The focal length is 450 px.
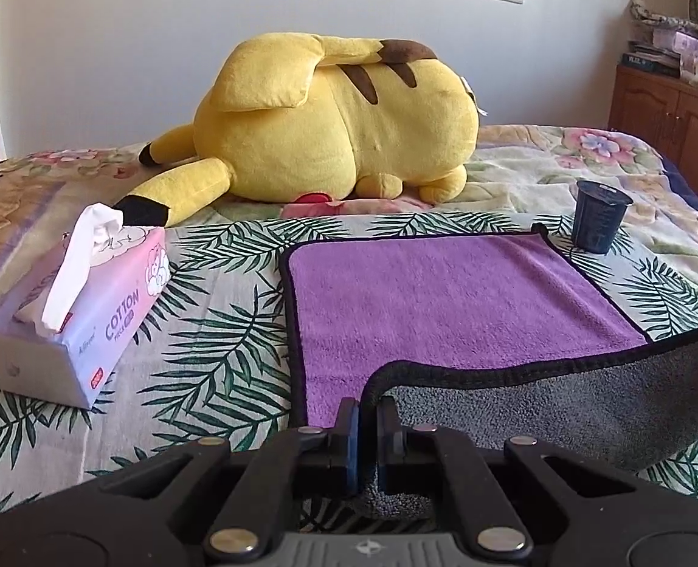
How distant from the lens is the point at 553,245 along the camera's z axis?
1.419ft

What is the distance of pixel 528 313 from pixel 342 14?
1.322 metres

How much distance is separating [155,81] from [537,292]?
55.89 inches

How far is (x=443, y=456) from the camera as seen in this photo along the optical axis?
86mm

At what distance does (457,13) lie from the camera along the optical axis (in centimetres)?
131.8

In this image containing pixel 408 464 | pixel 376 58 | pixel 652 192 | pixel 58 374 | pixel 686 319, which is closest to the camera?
pixel 408 464

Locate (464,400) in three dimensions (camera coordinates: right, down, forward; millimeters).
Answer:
(46, 47, 174)

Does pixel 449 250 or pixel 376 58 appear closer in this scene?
pixel 449 250

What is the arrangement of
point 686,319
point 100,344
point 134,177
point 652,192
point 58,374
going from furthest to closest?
point 652,192
point 134,177
point 686,319
point 100,344
point 58,374

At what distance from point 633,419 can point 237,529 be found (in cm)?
20.1

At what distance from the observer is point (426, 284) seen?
359 millimetres

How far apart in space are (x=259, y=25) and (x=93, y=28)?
0.575 meters

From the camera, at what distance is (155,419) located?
9.24 inches

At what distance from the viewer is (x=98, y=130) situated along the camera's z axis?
135.1 centimetres

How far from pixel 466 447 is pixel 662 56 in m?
1.820

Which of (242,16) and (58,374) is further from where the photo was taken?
(242,16)

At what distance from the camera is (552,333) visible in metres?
0.306

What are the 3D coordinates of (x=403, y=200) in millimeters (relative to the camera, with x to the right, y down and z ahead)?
(71, -109, 584)

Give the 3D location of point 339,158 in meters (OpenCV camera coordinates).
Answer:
(-0.012, -0.150, 0.530)

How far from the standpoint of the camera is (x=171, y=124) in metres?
1.394

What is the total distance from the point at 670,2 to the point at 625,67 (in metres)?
0.460

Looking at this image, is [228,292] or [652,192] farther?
[652,192]

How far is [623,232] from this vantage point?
492 mm
